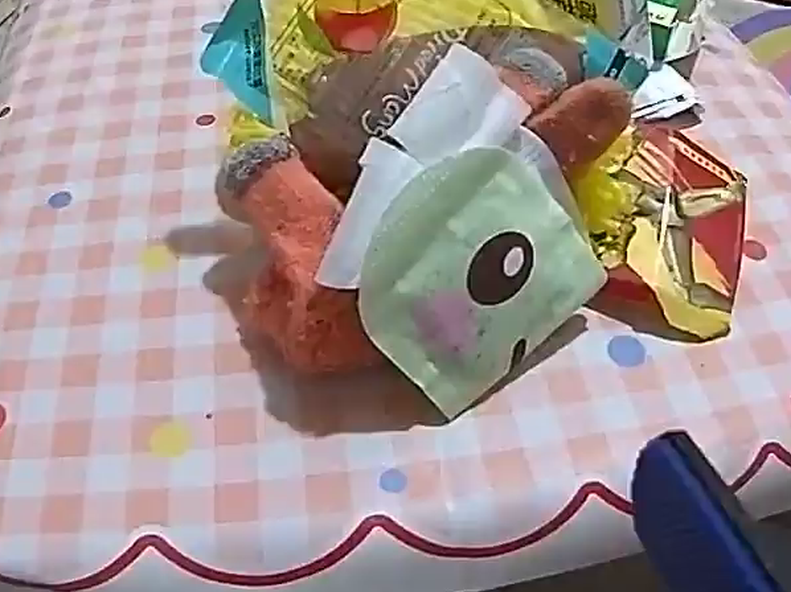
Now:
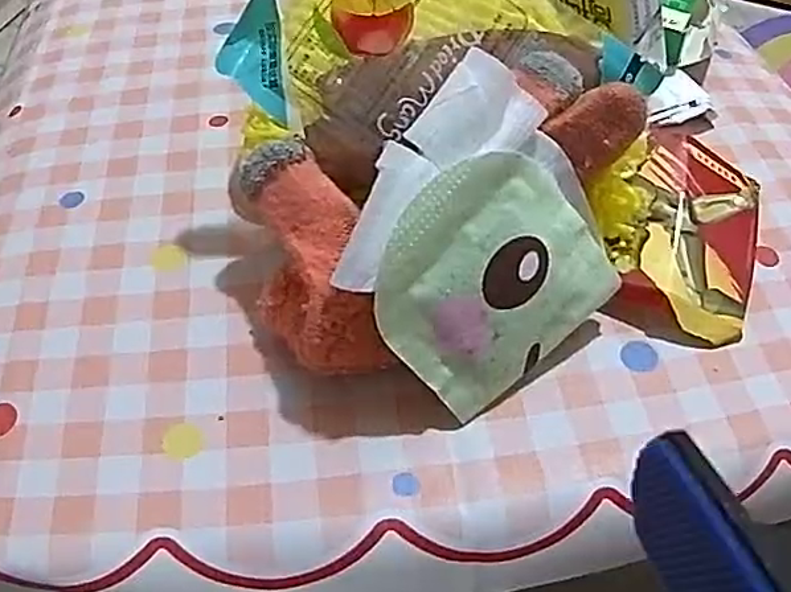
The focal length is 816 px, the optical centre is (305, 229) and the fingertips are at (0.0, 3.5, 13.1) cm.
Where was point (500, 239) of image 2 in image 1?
[485, 235]
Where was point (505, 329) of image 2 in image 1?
[491, 325]
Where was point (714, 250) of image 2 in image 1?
[701, 244]
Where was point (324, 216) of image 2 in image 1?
[310, 213]
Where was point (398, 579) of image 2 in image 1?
[386, 575]
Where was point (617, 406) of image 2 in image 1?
[604, 401]
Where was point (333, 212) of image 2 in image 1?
[319, 209]
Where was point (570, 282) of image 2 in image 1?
[555, 277]
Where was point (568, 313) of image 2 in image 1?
[554, 309]
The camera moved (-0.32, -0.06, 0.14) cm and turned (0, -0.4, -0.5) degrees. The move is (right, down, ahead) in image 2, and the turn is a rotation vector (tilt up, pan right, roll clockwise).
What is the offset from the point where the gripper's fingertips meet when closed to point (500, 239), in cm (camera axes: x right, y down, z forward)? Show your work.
Same point in image 1: (485, 235)
Lens distortion: small
Corrected for the turn = (485, 235) rotated by (0, 0.4, 0.5) degrees = (491, 237)
Shift in x = 491 - 500 = -9 px, too small to triangulate
Depth by eye ≈ 25.3 cm
Right of the camera ≈ 6.2 cm
Down from the camera ≈ 0.3 cm
Offset = (right, down, depth) - fingertips = (6.2, 0.3, 25.3) - (0.0, 3.5, 13.1) = (6.2, -3.2, 12.2) cm
Would the fingertips close on that exact spot? no
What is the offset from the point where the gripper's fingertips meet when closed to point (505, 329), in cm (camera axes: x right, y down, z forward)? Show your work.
Same point in image 1: (491, 325)
Lens distortion: small
Corrected for the turn = (491, 325) rotated by (0, 0.4, 0.5) degrees = (496, 327)
Shift in x = 496 - 505 = -9 px, too small to triangulate
Depth by eye ≈ 25.8 cm
Right of the camera ≈ 6.5 cm
Down from the camera ≈ 3.2 cm
Offset = (right, down, depth) - fingertips = (6.5, 3.2, 25.8) - (0.0, 3.5, 13.1) = (6.5, -0.3, 12.7) cm
Would the fingertips close on that exact spot? no
